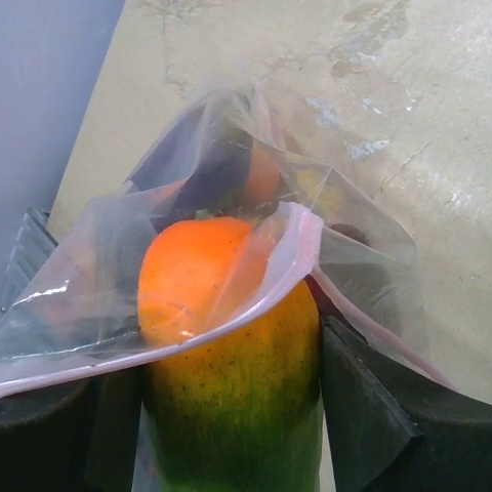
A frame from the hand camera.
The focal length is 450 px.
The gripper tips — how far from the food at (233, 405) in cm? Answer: 3.8 cm.
